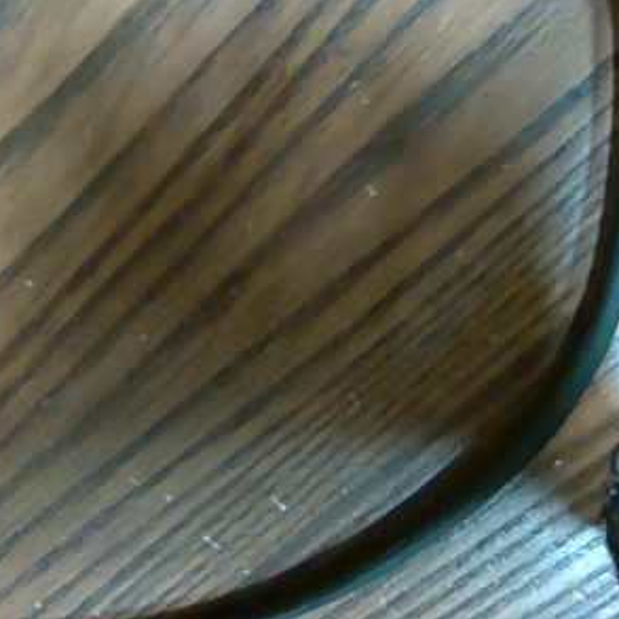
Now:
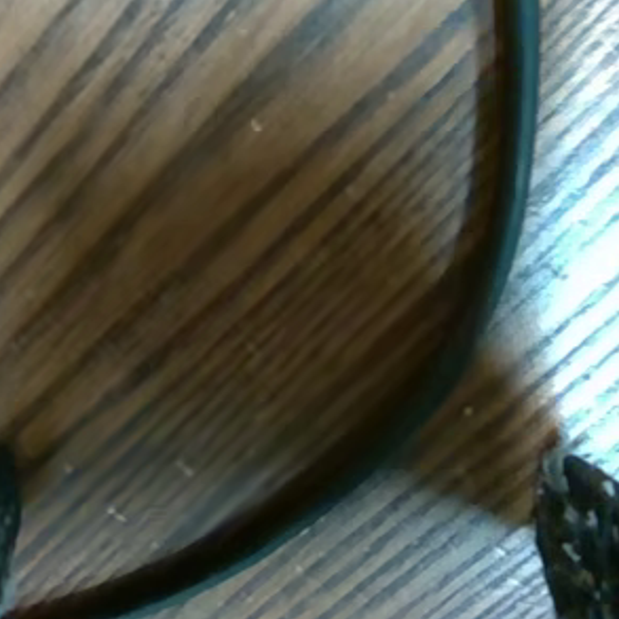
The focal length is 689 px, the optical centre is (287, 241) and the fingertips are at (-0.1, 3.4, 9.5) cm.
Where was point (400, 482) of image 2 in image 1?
[486, 525]
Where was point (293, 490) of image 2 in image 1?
[383, 527]
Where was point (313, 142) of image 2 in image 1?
[426, 208]
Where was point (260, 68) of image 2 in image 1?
[379, 136]
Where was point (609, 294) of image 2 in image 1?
out of view
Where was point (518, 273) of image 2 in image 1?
[617, 337]
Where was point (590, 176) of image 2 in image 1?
out of view
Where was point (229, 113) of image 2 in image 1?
[346, 177]
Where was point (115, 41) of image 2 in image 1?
[240, 106]
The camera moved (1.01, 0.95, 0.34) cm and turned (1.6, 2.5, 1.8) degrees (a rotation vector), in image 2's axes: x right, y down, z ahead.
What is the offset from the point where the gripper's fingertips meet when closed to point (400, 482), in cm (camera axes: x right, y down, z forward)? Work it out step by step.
Match in image 1: (486, 525)
Lens distortion: small
Corrected for the turn = (486, 525) rotated by (-1.6, -2.5, -1.8) degrees = (465, 538)
Disparity in x = 465 - 400 = 65 px
Pixels from centre = 465 - 287 = 178 px
Depth = (focal length * move right - pixels from centre * move ahead) / disparity = (689 * 1.01 - 178 * 0.34) / 65 = (695.89 - 60.52) / 65 = 635.37 / 65 = 9.8 cm
Right of the camera = (x - centre x) * depth / focal length = (400 - 287) * 9.8 / 689 = 1.6 cm
Down from the camera = (y - centre y) * depth / focal length = (482 - 241) * 9.8 / 689 = 3.4 cm
From the fingertips = (right, down, depth) - fingertips = (1.6, 3.4, 9.8) - (-0.1, 3.4, 9.5) = (1.7, 0.0, 0.3) cm
If I closed now, would that point be between the fingertips? yes
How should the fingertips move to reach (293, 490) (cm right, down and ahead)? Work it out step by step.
Match in image 1: (383, 527)
Lens distortion: small
Corrected for the turn = (383, 527) rotated by (-1.6, -2.5, -1.8) degrees = (363, 545)
Disparity in x = 363 - 293 = 70 px
Pixels from centre = 363 - 287 = 76 px
Depth = (focal length * move right - pixels from centre * move ahead) / disparity = (689 * 1.01 - 76 * 0.34) / 70 = (695.89 - 25.84) / 70 = 670.05 / 70 = 9.6 cm
Right of the camera = (x - centre x) * depth / focal length = (293 - 287) * 9.6 / 689 = 0.1 cm
Down from the camera = (y - centre y) * depth / focal length = (490 - 241) * 9.6 / 689 = 3.5 cm
From the fingertips = (right, down, depth) - fingertips = (0.1, 3.5, 9.6) - (-0.1, 3.4, 9.5) = (0.2, 0.1, 0.1) cm
If I closed now, would that point be between the fingertips? yes
